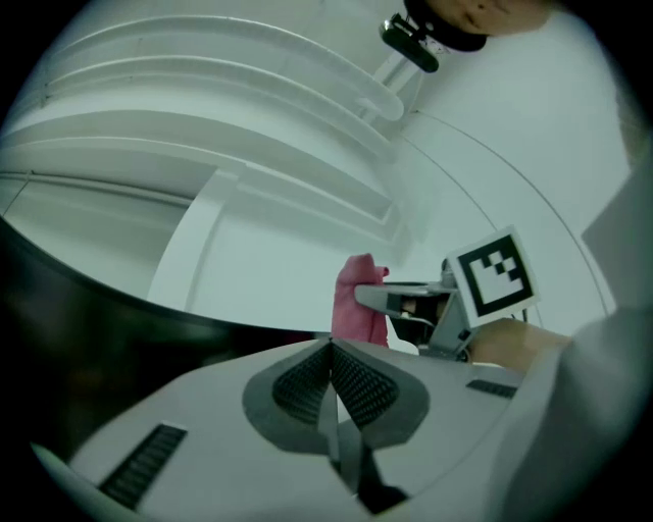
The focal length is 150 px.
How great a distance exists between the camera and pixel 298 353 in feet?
0.280

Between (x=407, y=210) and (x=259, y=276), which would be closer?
(x=259, y=276)

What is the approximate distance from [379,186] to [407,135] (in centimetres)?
63.9

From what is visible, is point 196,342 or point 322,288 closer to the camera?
point 196,342

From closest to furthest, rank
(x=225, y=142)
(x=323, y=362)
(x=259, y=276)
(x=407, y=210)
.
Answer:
(x=323, y=362), (x=259, y=276), (x=225, y=142), (x=407, y=210)

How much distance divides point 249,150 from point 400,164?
1.070 metres

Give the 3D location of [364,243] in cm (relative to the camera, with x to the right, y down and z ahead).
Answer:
(19.5, -9.3, 75.6)

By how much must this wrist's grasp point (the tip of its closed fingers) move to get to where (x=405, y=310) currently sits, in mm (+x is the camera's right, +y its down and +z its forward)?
(80, 1, 46)

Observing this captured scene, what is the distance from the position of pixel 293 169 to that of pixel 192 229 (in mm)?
583

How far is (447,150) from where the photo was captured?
70.3 cm

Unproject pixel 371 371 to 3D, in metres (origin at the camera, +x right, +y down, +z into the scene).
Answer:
(0.023, 0.056, 0.066)

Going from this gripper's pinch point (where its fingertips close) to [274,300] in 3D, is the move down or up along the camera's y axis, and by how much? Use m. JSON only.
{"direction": "down", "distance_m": 0.049}

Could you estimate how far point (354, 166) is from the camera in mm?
923

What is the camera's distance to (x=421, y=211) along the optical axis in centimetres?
83.0

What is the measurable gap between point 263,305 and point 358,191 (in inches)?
32.52

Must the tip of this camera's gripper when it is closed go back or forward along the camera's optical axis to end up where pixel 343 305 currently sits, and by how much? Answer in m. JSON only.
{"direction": "forward", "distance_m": 0.110}

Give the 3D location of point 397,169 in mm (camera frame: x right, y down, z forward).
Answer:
(562, -726, 1043)

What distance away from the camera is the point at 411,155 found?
94.7cm

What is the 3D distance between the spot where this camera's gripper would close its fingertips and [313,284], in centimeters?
37.2

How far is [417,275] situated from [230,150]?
114.2cm

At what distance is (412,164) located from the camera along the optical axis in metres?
0.933

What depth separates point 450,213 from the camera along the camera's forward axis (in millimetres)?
687

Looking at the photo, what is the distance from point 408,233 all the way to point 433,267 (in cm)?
25.8

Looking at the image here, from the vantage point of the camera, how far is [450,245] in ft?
2.195

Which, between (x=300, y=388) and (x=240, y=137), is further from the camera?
(x=240, y=137)

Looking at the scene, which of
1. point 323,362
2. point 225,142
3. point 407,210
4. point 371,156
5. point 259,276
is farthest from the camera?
point 371,156

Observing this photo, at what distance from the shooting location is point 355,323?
20.0 centimetres
